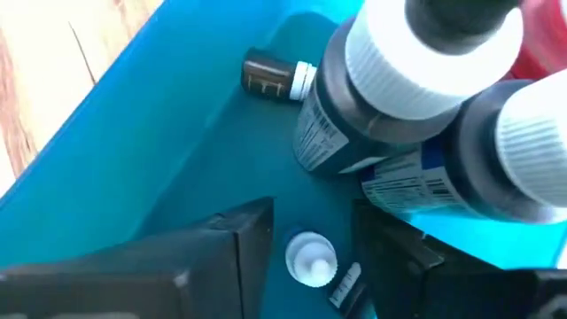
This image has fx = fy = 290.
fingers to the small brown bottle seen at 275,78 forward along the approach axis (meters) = 0.036
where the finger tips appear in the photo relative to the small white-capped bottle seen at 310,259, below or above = above
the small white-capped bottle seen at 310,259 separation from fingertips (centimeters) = 2.0
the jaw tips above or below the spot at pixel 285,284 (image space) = above
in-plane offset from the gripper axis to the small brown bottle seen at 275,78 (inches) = left: 0.7; up: 1.8
